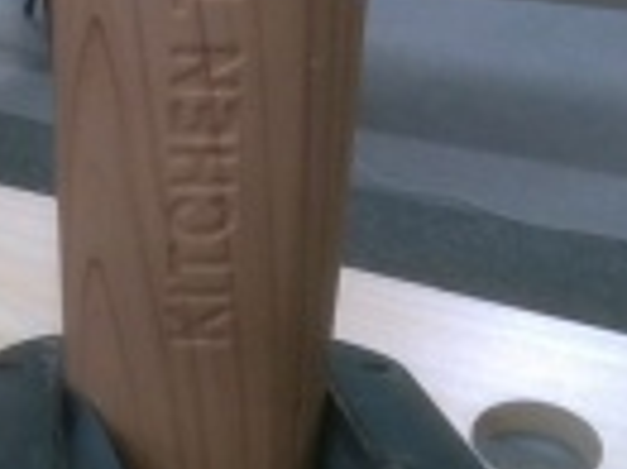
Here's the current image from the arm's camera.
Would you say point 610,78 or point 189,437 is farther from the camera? From the camera's viewpoint, the farther of point 610,78 and point 189,437 is point 610,78.
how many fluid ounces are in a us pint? there are 16 us fluid ounces in a us pint.
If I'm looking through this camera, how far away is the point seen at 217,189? The camera sees the point seen at 217,189 at a depth of 8.2 cm.
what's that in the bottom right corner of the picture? a round hole in the pale surface
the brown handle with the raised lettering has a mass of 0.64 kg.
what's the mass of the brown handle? 0.64 kg
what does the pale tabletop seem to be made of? it looks like it's made of light-coloured wood.
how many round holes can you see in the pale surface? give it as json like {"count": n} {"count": 1}
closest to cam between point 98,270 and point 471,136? Between point 98,270 and point 471,136, the one that comes first in depth is point 98,270.
